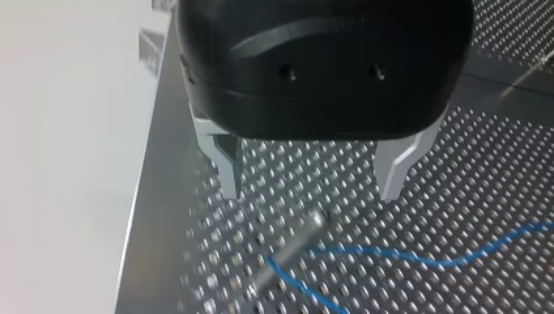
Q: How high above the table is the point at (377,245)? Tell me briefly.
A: It's 0.0 cm up.
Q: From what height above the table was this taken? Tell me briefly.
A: It's 34.3 cm up.
